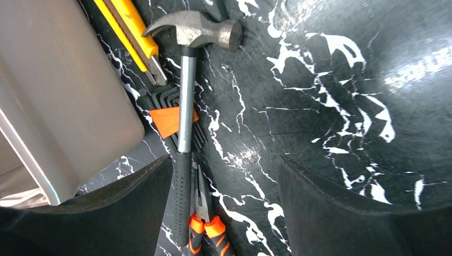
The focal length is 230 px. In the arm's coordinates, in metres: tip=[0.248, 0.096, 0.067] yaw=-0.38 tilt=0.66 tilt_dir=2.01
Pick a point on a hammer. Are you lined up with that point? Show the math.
Hammer: pixel (198, 32)
Where the gripper would land if lowered vertically: (249, 126)
Offset right in the picture ≈ -0.033 m
Offset up in the picture ≈ 0.073 m
Picture right, in the arm's axes = (cos(yaw), sin(yaw)) = (cos(-0.38), sin(-0.38)) = (0.929, -0.371)
Picture up, in the arm's axes = (-sin(yaw), cos(yaw)) = (0.371, 0.929)
Move = offset right × picture right + offset up × picture up = -0.033 × (0.929, -0.371) + 0.073 × (0.371, 0.929) = (-0.004, 0.080) m
Target = tip + move = (0.248, 0.096) + (-0.004, 0.080) = (0.244, 0.176) m
Distance to move = √((-0.004)² + 0.080²) = 0.080 m
Lined up (within 0.02 m)? 0.080 ≥ 0.02, so no
